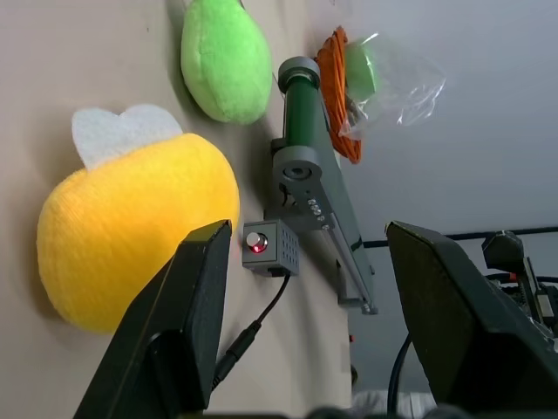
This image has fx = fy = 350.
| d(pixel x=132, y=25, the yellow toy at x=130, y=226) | 125 millimeters |
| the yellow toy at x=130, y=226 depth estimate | 110 millimeters |
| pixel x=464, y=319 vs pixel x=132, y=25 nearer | Pixel x=464, y=319 |
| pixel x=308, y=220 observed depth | 314 millimeters |
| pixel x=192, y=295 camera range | 66 millimeters |
